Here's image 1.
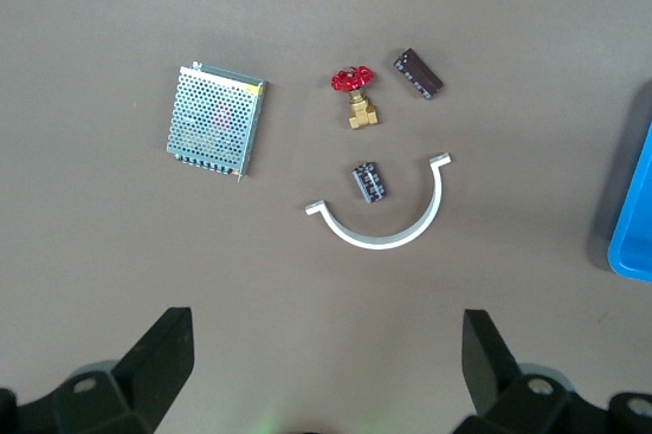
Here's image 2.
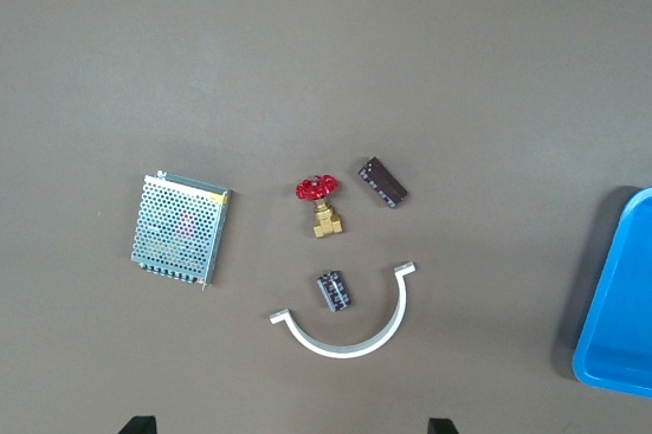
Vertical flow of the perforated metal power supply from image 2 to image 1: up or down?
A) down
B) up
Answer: B)
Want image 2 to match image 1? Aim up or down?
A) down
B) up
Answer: A)
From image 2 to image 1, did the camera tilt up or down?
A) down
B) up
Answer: A)
